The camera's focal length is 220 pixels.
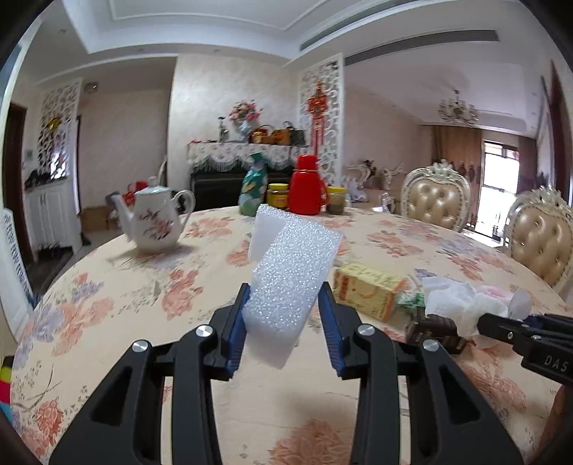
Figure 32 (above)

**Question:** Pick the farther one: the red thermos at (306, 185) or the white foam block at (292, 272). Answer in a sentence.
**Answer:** That would be the red thermos.

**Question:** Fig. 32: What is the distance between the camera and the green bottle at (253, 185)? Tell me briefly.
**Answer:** 0.80 m, roughly.

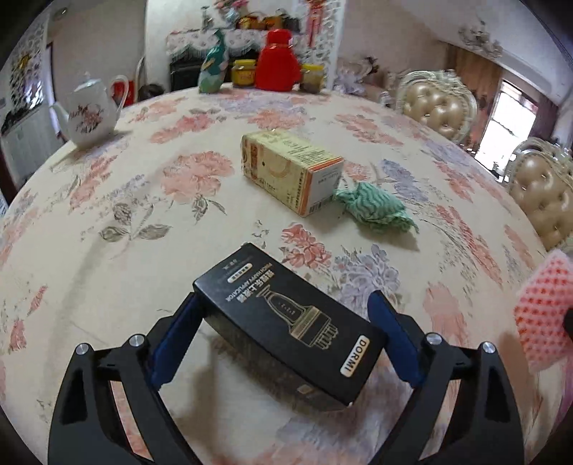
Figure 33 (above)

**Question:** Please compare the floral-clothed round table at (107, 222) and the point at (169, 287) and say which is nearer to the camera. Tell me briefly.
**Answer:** The point at (169, 287), by the look of it.

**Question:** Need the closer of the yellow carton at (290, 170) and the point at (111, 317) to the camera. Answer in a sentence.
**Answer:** The point at (111, 317) is nearer the lens.

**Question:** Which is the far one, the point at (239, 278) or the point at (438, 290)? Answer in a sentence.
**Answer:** The point at (438, 290) is further away.

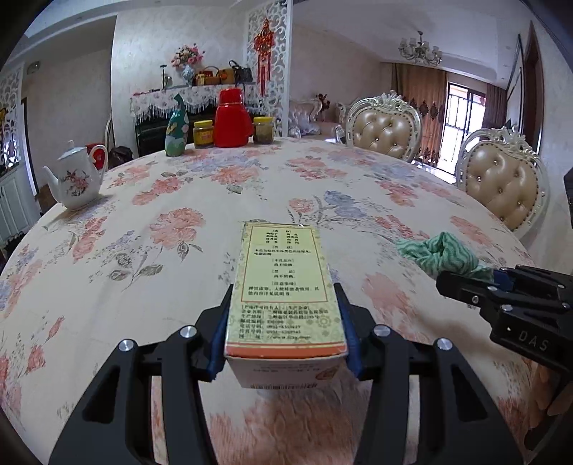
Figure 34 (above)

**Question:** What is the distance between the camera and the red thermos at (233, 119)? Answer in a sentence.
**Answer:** That's 0.74 m.

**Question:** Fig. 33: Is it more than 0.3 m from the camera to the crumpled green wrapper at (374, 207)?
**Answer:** No

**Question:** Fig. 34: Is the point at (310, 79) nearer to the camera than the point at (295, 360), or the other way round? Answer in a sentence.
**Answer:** The point at (295, 360) is the nearer one.

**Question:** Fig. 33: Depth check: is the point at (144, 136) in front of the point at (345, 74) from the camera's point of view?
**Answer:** Yes

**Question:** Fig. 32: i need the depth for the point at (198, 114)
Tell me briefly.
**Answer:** Roughly 2.28 m from the viewpoint.

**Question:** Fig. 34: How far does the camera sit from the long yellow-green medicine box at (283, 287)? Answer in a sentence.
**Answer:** It's 0.10 m away.

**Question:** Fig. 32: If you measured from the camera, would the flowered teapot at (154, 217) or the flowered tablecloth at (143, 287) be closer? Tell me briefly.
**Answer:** Looks like the flowered tablecloth.

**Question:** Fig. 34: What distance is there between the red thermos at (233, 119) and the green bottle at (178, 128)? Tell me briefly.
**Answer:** Close to 0.21 m.

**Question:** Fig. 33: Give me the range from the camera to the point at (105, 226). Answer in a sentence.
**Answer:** I'd say 0.17 m.

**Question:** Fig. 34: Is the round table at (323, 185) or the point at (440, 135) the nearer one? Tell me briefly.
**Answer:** The round table at (323, 185), by the look of it.

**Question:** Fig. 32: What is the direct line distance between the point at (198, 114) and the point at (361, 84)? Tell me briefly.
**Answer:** Estimated: 2.82 m.

